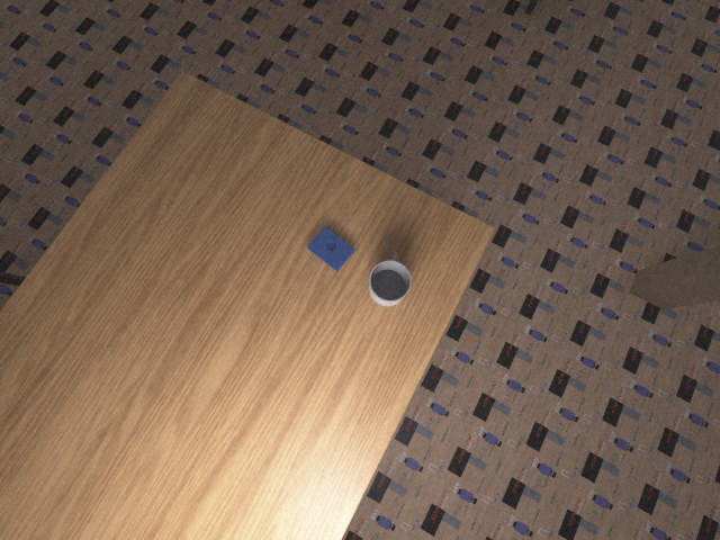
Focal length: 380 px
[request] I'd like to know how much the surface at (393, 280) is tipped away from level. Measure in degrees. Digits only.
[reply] 0
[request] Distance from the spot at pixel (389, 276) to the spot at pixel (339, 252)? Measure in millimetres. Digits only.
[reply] 136
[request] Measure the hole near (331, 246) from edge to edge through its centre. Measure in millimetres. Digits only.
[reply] 25
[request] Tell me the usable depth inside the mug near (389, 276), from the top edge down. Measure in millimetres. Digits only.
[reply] 77
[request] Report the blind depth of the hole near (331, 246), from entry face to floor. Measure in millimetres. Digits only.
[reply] 6
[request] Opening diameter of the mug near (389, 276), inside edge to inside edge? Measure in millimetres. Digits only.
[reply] 88
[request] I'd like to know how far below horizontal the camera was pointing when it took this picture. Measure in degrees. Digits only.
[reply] 77
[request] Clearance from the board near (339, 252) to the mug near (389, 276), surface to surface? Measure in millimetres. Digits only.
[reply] 73
